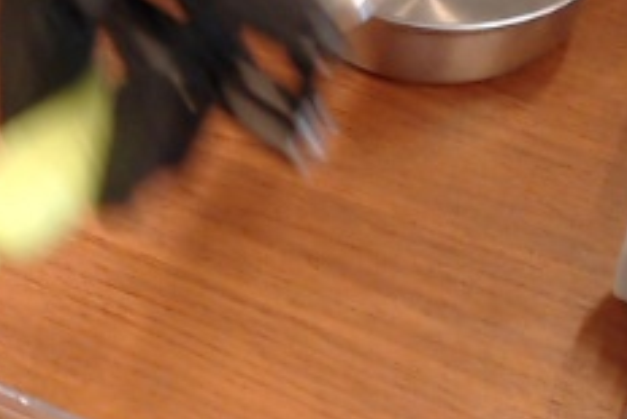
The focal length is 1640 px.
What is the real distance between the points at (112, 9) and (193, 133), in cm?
3.8
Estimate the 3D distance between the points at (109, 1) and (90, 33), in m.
0.029
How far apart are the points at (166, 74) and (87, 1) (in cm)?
3.1
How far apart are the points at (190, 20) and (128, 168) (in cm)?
3.9
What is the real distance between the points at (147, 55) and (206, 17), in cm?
1.5
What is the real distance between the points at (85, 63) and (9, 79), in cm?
2.3
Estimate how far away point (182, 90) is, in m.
0.340
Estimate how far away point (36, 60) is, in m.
0.365
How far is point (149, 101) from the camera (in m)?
0.341
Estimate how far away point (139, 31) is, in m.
0.342
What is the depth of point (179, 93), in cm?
33.9
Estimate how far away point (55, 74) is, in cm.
37.5
